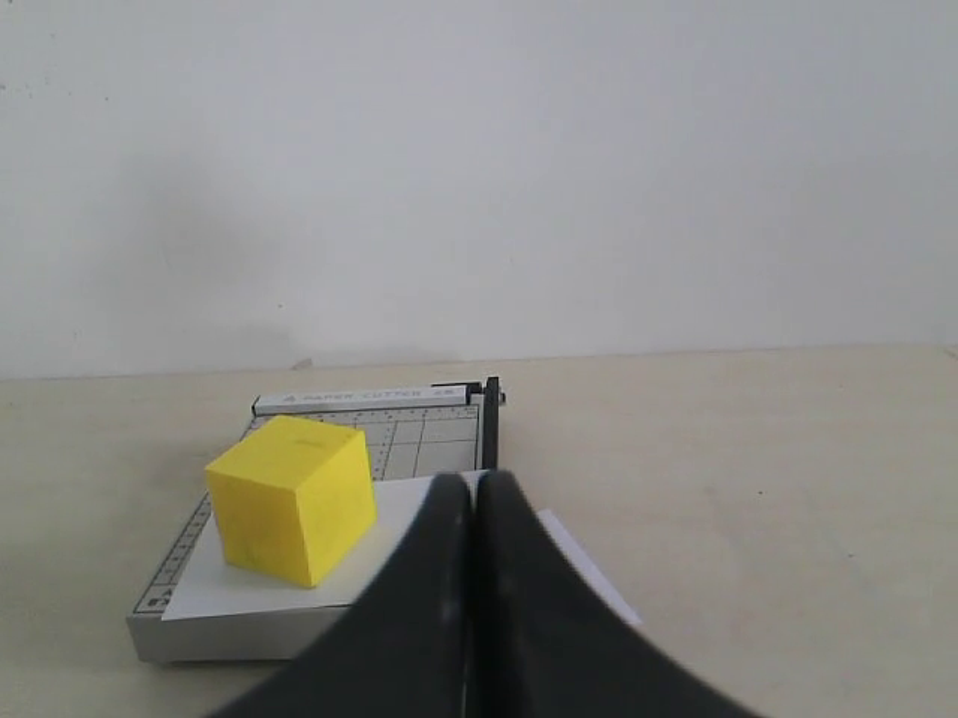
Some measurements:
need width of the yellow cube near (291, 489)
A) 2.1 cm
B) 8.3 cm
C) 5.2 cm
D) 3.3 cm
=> B
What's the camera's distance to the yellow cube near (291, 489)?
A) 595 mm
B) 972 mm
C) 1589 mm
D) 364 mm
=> D
